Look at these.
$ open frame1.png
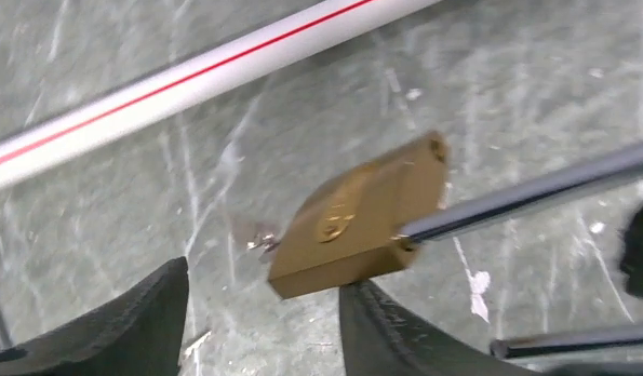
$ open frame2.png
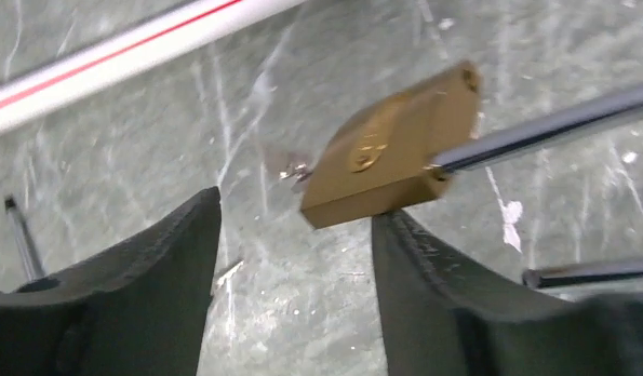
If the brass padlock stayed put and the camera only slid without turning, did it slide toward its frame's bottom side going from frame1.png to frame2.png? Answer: yes
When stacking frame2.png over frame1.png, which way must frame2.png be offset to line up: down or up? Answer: down
